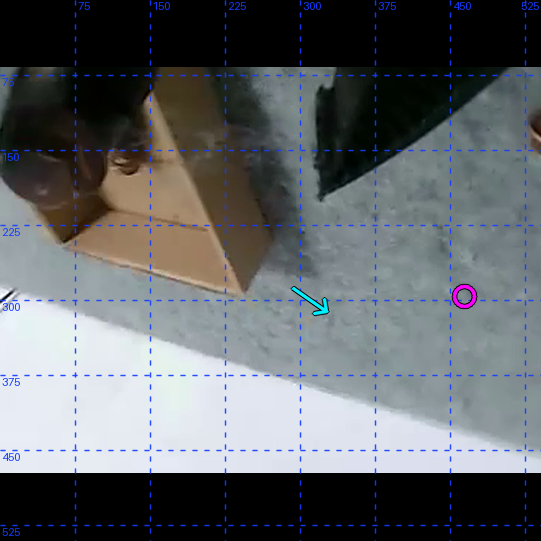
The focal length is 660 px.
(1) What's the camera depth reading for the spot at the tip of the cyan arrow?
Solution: 42.4 centimeters
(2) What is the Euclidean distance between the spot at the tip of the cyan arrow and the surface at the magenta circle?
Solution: 10.5 centimeters
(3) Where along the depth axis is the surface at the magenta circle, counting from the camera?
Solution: 34.3 centimeters
